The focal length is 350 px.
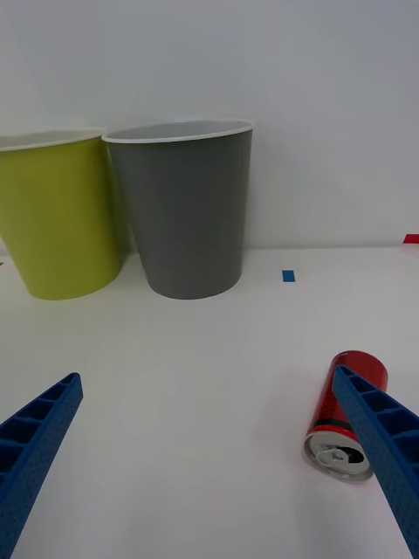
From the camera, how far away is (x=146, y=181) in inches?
16.28

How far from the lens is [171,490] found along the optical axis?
0.27 meters

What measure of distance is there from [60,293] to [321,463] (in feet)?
1.40

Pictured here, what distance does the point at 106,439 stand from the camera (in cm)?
31.6

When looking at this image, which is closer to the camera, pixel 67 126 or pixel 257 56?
pixel 257 56

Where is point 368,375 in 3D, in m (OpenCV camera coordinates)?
(0.142, 0.081, 0.297)

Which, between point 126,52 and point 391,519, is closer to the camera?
point 391,519

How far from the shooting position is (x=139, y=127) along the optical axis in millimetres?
530

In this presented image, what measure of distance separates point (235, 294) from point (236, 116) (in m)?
0.28

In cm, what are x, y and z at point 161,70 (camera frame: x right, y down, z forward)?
(-6.6, -32.0, 51.4)

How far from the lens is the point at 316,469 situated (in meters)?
0.28

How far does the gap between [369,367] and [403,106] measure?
0.42 m

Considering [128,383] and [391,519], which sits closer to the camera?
[391,519]

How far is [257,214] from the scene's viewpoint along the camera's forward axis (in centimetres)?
62.3

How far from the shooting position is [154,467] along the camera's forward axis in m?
0.29

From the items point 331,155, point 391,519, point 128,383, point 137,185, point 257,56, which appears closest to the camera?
point 391,519

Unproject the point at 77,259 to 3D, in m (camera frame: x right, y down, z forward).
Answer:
(-0.191, -0.033, 0.510)

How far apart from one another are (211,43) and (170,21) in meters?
0.06

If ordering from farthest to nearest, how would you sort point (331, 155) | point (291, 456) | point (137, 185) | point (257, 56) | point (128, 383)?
point (331, 155), point (257, 56), point (137, 185), point (128, 383), point (291, 456)

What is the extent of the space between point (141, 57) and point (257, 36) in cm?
17.1

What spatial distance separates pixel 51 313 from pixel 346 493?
1.414 feet

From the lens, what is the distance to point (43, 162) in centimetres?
41.9

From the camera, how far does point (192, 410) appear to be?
33.8cm
